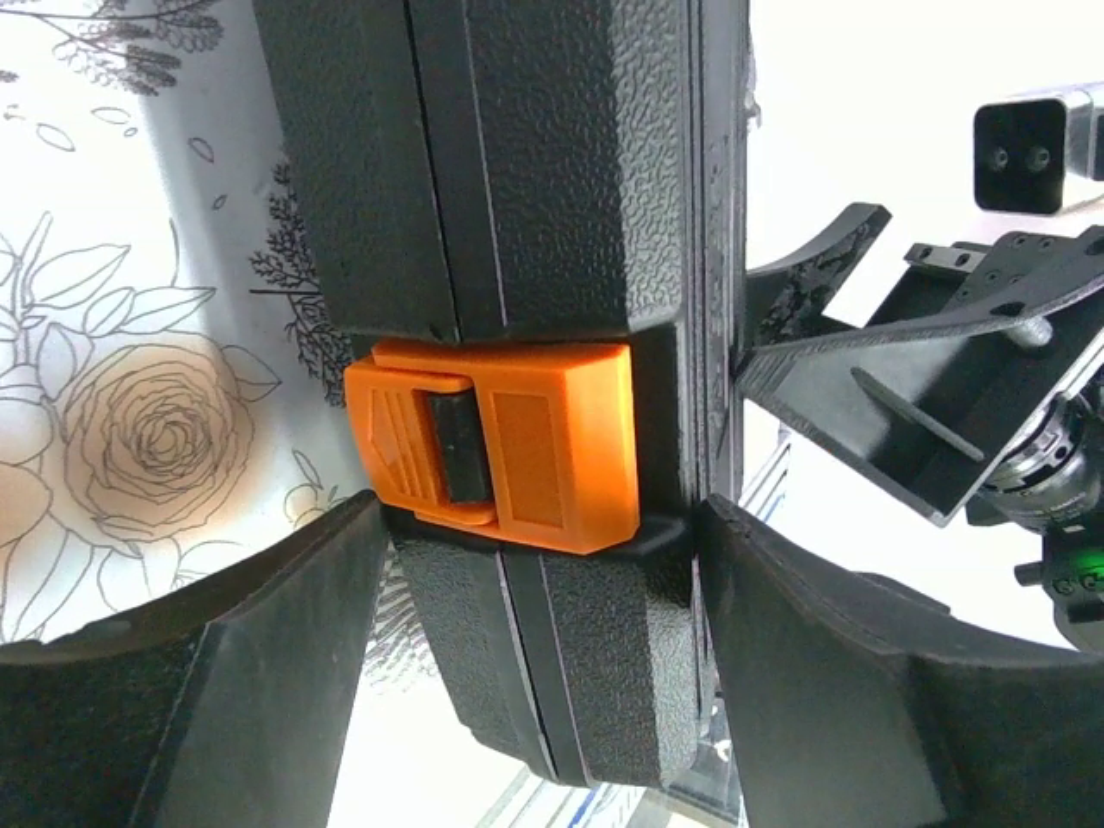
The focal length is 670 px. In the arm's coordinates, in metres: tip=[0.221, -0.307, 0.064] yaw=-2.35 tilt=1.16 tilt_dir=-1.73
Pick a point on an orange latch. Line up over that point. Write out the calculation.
Orange latch: pixel (554, 401)
Where the gripper would land: (538, 507)
Gap right in the picture ~ -0.022 m, ignoring height (the point only appears right of the landing spot because of the viewpoint)
Gap up in the picture ~ 0.033 m
Picture right, in the arm's axes = (cos(yaw), sin(yaw)) = (cos(-2.35), sin(-2.35)) = (-0.703, -0.711)
Picture up, in the arm's axes = (-sin(yaw), cos(yaw)) = (0.711, -0.703)
Move = gap right * picture right + gap up * picture up = -0.022 * (-0.703, -0.711) + 0.033 * (0.711, -0.703) = (0.039, -0.008) m
Target = tip + move = (0.221, -0.307) + (0.039, -0.008) = (0.260, -0.315) m
Distance to move = sqrt(0.039**2 + (-0.008)**2) = 0.040 m
Already lined up (within 0.02 m)? 0.040 >= 0.02, so no
